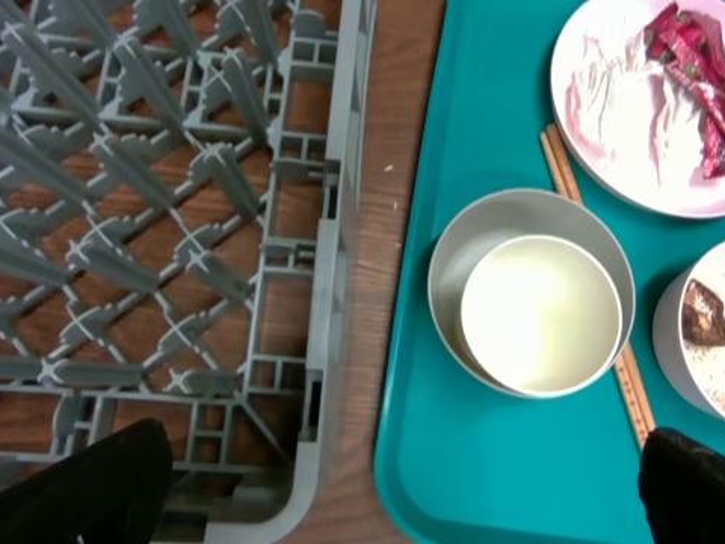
> Holding the red wrapper near (683, 32) in place, would the gripper need a rightward shift to come in line with it?
Yes.
> State which way the grey bowl near (518, 212) must move sideways for it to be horizontally centred in the photo.
Left.
> which direction should the gripper slide sideways so it gets farther from the dish rack near (76, 83)?
Right.
> In the direction the gripper is pointing, would moving 0.4 m leave the fingertips short of the grey bowl near (518, 212)?
No.
> For reaching the grey bowl near (518, 212), does the red wrapper near (683, 32) go up or down in the picture?
Down.
> For the dish rack near (76, 83) to reach the grey bowl near (518, 212), which vertical direction in the image does it need to move?
Down.
